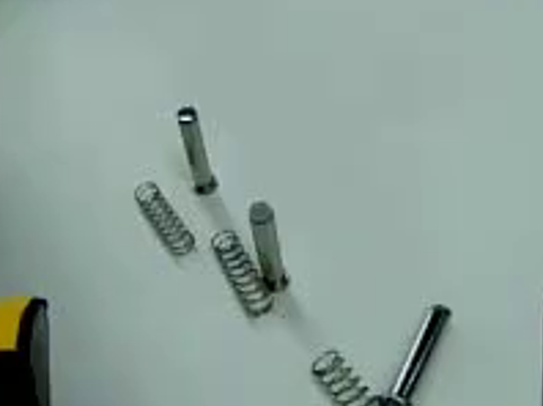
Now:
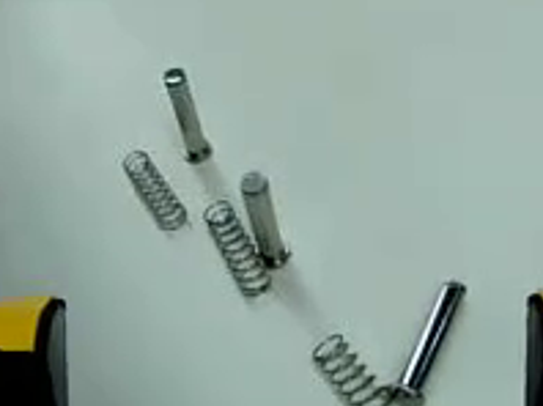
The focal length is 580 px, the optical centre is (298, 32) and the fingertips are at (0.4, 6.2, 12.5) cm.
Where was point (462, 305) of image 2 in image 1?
[448, 326]
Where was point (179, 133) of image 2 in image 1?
[188, 166]
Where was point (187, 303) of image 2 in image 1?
[194, 321]
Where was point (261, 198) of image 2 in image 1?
[267, 227]
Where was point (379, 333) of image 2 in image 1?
[368, 351]
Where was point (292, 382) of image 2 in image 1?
[291, 394]
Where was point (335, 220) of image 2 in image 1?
[330, 246]
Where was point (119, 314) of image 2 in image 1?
[126, 332]
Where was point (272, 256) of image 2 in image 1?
[274, 280]
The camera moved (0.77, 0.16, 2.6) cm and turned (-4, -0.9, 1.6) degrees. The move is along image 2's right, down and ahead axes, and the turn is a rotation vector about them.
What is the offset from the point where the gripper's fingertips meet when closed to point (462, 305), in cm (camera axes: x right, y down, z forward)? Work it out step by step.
Same point in image 1: (448, 326)
Lens distortion: too large to triangulate
Estimated depth: about 22.8 cm
Right of the camera: about 7.2 cm
Down from the camera: about 12.0 cm
From the fingertips = (right, down, depth) - fingertips = (7.2, 12.0, 22.8) - (0.4, 6.2, 12.5) = (6.8, 5.8, 10.3) cm
Between the fingers? no
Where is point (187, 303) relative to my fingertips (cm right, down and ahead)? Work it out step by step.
Same point in image 1: (194, 321)
Lens distortion: too large to triangulate
Estimated depth: about 24.4 cm
Right of the camera: about -5.1 cm
Down from the camera: about 12.5 cm
From the fingertips = (right, down, depth) - fingertips = (-5.1, 12.5, 24.4) - (0.4, 6.2, 12.5) = (-5.5, 6.3, 11.9) cm
Between the fingers? no
